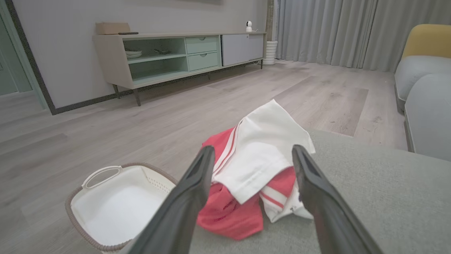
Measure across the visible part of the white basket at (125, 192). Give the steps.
Real size ≈ 25.8 cm
Edge pixels: (82, 236), (152, 166)
Size in pixels = √((152 − 82)² + (236 − 166)²) = 99 px
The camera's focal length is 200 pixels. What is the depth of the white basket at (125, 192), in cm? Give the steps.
Distance = focal length × real size ÷ size in pixels = 200 × 25.8 ÷ 99 = 52.1 cm
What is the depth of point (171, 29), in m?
1.911
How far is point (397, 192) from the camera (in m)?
0.246
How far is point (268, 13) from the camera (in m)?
2.955
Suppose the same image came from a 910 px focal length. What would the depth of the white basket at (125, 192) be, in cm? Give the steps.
Distance = focal length × real size ÷ size in pixels = 910 × 25.8 ÷ 99 = 237.2 cm
